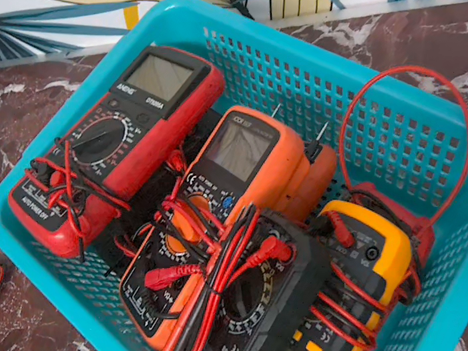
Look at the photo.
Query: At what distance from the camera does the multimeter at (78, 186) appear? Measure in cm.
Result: 32.4 centimeters from the camera.
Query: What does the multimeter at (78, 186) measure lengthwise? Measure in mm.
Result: About 184 millimeters, I think.
